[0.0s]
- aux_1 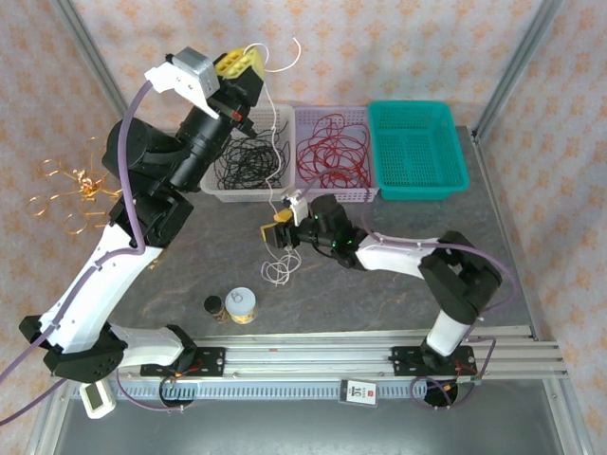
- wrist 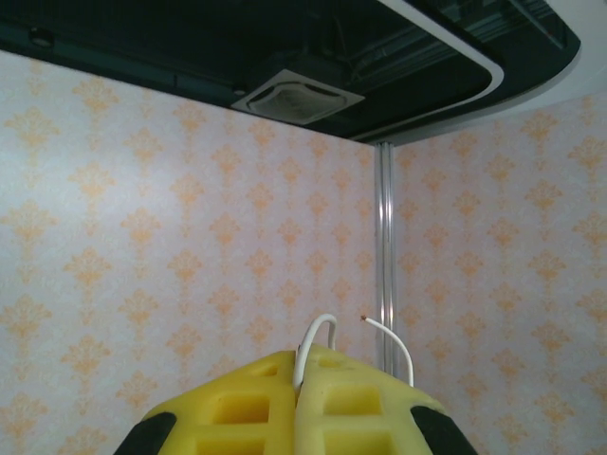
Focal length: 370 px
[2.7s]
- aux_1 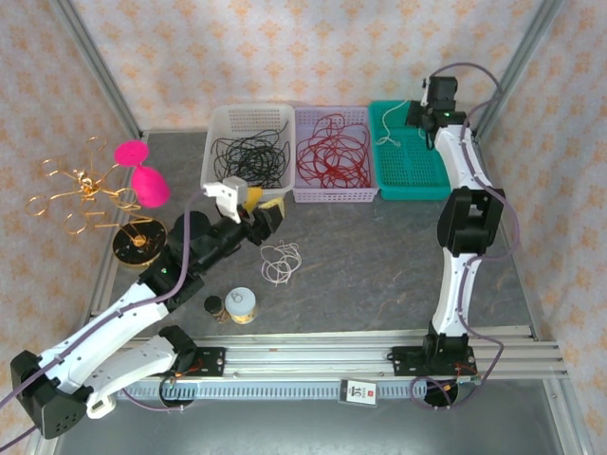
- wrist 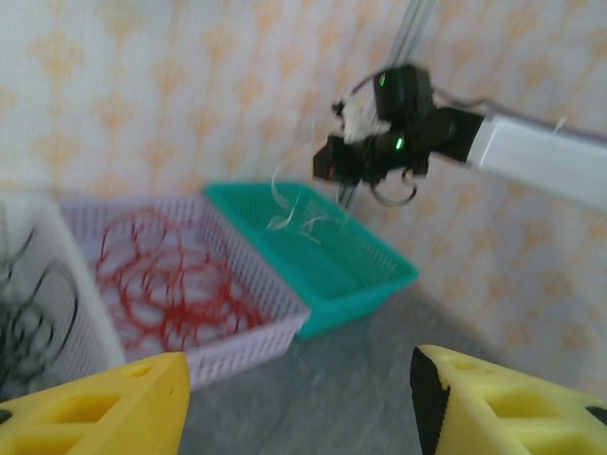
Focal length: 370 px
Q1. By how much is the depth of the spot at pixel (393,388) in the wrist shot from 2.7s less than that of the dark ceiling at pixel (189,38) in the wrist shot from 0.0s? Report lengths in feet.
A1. 8.2 feet

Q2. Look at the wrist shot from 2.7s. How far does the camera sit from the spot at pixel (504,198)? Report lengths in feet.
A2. 2.3 feet

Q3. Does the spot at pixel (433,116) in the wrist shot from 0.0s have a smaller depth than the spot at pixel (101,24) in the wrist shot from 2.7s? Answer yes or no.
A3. no

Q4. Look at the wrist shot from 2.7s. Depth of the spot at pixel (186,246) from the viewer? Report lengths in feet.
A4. 2.2 feet

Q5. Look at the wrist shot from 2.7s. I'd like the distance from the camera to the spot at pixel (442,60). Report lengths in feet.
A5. 2.5 feet

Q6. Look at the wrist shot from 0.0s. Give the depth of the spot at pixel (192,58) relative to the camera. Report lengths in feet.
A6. 10.5 feet

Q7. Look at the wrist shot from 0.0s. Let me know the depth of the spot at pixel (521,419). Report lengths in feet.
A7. 2.2 feet

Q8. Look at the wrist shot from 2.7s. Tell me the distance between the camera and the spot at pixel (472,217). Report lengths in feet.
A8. 2.4 feet

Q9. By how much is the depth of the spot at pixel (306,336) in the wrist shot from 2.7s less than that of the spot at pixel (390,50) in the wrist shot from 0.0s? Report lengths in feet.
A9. 8.0 feet

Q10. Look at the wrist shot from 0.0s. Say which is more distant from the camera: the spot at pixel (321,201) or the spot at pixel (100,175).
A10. the spot at pixel (321,201)

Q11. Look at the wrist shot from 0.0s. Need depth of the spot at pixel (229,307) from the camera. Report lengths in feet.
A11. 2.2 feet

